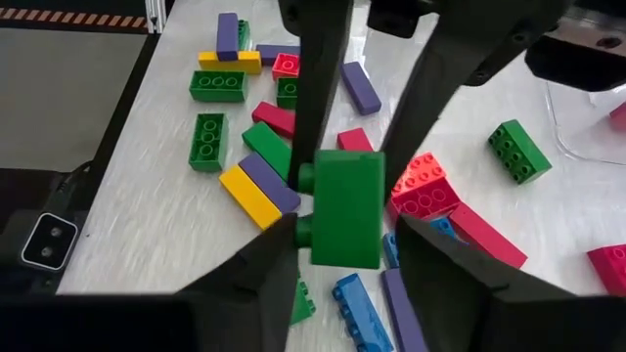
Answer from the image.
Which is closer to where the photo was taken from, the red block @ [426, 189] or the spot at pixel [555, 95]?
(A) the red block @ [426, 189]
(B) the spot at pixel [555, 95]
A
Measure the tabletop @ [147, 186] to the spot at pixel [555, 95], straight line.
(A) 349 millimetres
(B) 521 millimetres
B
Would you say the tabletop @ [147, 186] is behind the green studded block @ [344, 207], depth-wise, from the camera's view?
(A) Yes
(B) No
A
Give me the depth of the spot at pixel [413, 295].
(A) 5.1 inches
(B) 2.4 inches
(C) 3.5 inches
C
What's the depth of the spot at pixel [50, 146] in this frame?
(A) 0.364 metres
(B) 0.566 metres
A
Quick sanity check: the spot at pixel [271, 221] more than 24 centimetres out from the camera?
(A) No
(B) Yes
B
